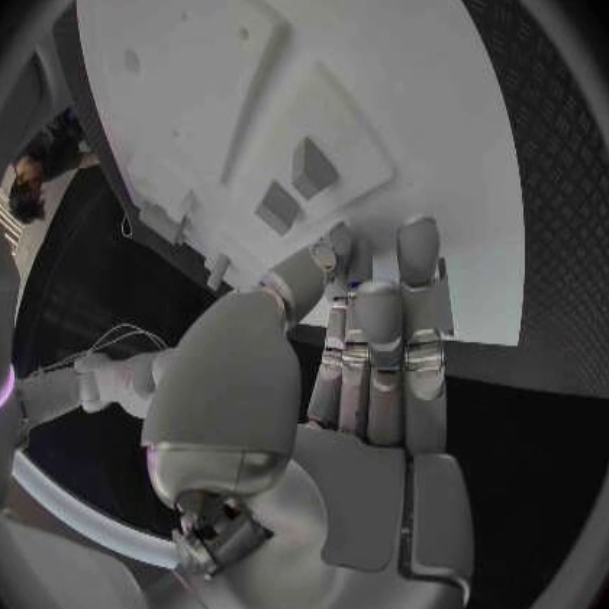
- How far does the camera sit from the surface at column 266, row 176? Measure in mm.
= 110
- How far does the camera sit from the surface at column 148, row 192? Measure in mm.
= 174
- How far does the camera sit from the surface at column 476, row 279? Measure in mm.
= 99
